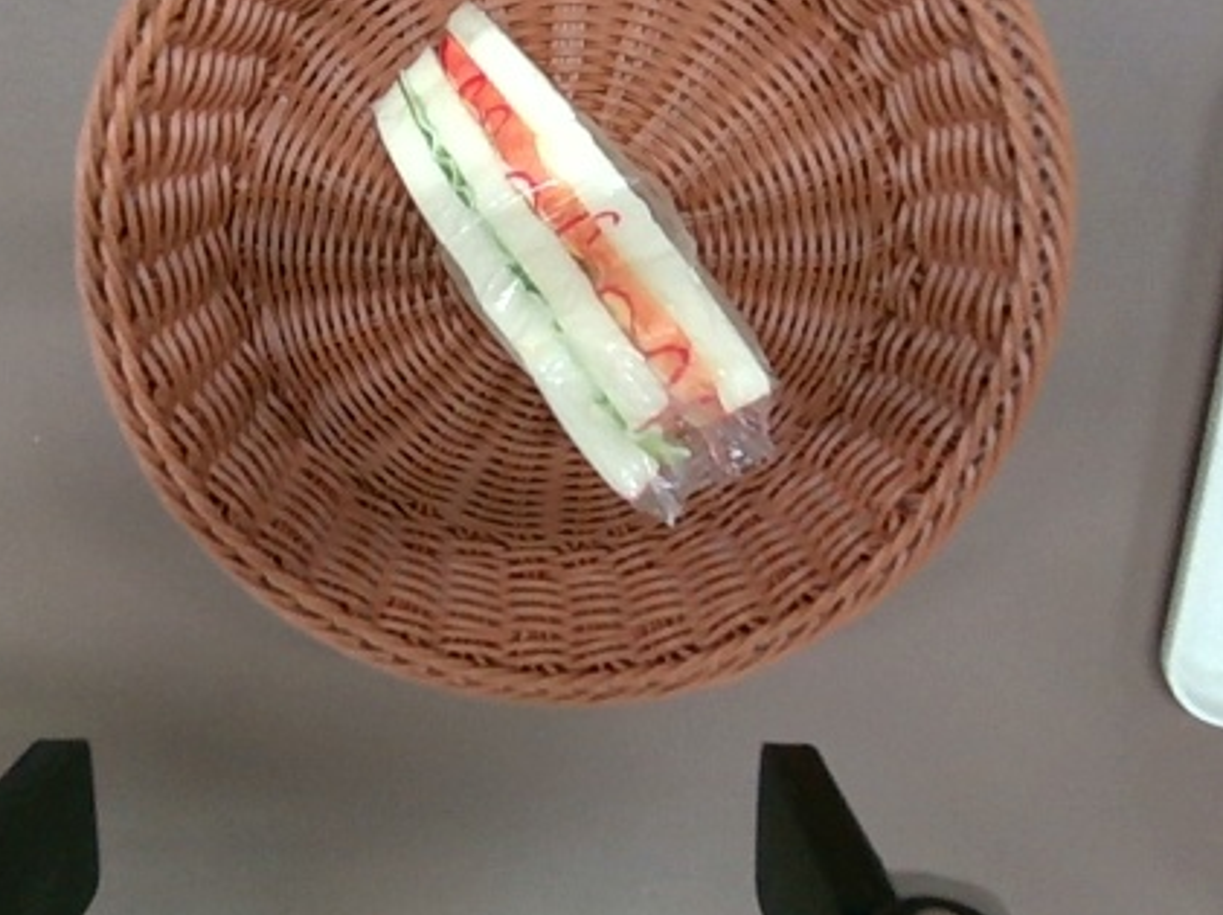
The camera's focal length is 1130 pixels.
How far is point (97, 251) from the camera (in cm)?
33.1
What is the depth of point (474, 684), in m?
0.38
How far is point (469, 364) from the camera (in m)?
0.38
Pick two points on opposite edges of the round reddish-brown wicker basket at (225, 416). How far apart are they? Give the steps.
Actual size ≈ 28.7 cm
Edge pixels: (76, 212), (1070, 212)
Apparent size = 1070 - 76 = 994 px
